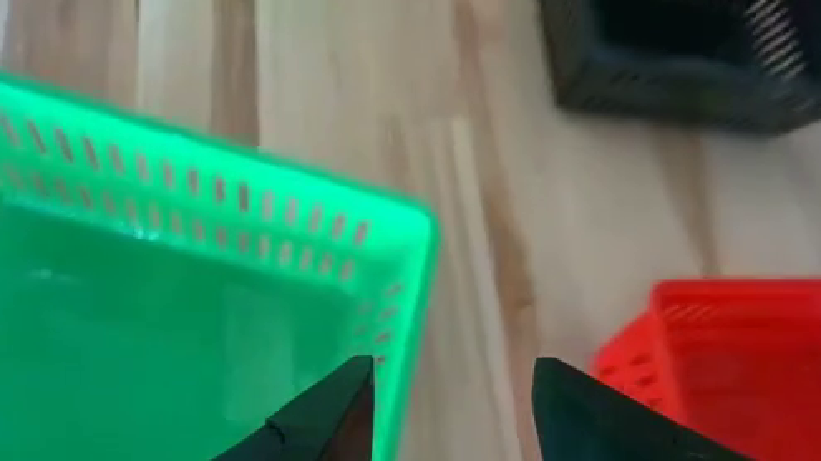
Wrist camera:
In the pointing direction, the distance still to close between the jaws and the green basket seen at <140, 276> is 7.5 centimetres.
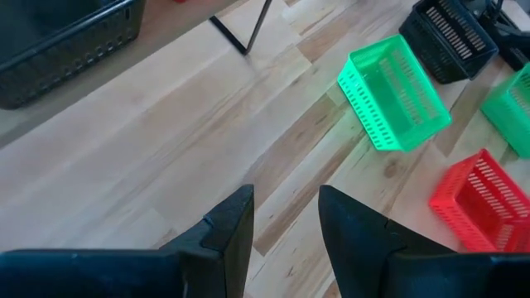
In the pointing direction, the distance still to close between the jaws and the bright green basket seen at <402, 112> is 34.4 centimetres.
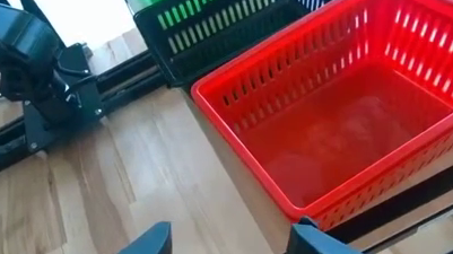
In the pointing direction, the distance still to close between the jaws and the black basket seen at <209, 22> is 27.1 centimetres.
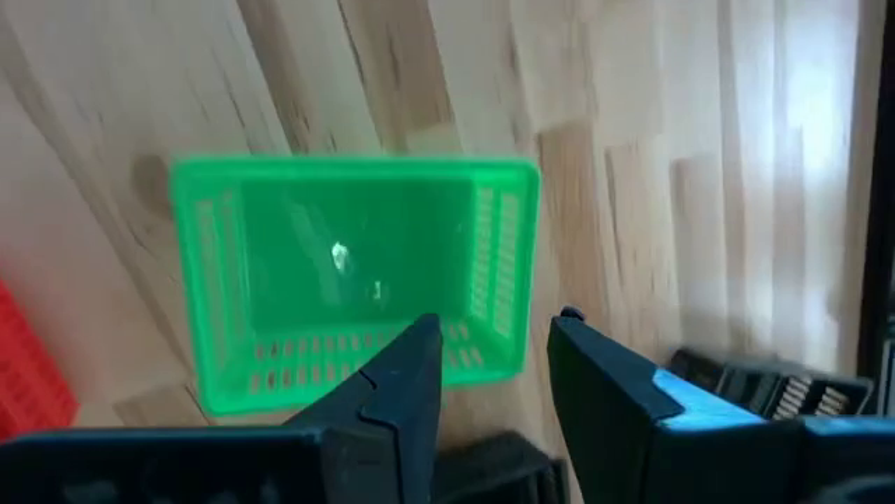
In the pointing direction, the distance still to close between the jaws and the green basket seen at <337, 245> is 13.6 centimetres.
